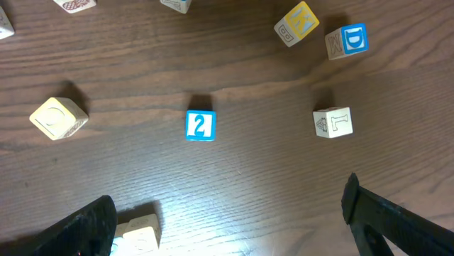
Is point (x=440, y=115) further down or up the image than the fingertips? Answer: Point (x=440, y=115) is further up in the image.
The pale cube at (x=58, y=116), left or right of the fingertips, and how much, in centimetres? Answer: The arm's lateral step to align the jaws with the pale cube at (x=58, y=116) is 15.5 centimetres to the left.
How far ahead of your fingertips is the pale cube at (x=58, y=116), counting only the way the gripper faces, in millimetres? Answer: Measured along the approach axis, the fingertips are short of the pale cube at (x=58, y=116) by 123 millimetres.
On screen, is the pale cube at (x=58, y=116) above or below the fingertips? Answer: In the frame, the pale cube at (x=58, y=116) is above the fingertips.
